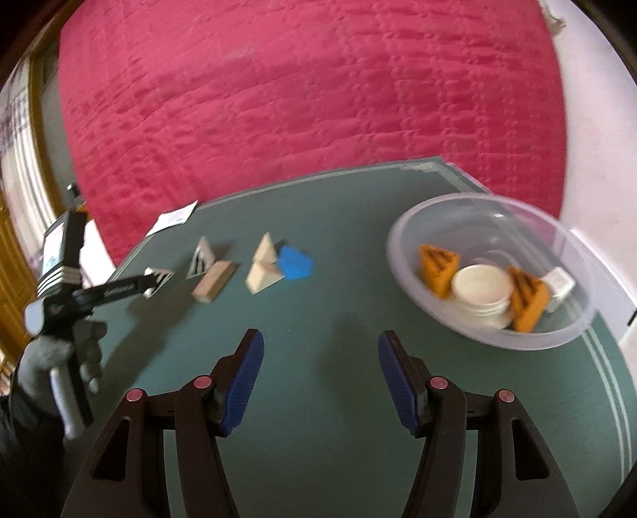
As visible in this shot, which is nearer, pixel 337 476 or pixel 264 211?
pixel 337 476

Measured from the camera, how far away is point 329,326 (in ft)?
0.672

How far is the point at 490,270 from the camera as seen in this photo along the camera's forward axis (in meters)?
0.168

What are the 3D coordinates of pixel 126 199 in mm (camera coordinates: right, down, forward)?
(-638, -234, 605)

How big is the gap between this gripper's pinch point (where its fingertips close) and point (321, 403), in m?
0.060

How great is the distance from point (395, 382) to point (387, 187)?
1.285 feet

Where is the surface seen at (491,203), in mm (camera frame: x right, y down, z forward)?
(223, -86, 252)

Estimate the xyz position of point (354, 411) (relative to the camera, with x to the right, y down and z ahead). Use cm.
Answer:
(2.3, 9.3, 14.2)

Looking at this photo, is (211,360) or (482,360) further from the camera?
(211,360)

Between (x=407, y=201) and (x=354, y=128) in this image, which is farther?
(x=354, y=128)

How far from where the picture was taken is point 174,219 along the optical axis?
553mm

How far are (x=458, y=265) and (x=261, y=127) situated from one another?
20.28 inches

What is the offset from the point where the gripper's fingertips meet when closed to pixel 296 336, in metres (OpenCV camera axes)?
(-0.021, 0.020, 0.075)

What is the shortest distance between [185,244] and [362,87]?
50.0 centimetres

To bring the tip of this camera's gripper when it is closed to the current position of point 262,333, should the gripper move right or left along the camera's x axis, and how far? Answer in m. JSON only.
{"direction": "left", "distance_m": 0.052}

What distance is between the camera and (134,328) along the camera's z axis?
0.845 feet

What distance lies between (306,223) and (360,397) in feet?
0.885

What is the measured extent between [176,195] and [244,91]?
0.351 metres

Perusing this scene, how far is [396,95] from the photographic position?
43.1cm

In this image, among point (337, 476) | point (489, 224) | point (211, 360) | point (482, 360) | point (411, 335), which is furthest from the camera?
point (489, 224)

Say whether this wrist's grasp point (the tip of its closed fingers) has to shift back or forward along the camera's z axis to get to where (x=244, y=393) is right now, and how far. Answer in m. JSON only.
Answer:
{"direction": "back", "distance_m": 0.049}

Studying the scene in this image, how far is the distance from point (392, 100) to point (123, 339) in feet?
2.194

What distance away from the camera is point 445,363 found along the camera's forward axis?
0.151 m

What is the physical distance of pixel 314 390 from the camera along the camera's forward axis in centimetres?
16.1

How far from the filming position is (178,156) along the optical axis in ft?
1.764

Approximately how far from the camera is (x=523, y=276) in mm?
141

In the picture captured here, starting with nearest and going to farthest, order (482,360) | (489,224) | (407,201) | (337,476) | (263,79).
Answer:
(337,476) → (482,360) → (489,224) → (407,201) → (263,79)
